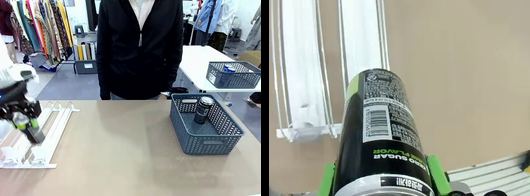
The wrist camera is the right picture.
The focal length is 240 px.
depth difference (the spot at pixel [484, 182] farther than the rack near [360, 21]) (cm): 26.5
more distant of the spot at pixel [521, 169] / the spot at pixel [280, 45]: spot at pixel [521, 169]
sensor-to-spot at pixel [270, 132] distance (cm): 41.5
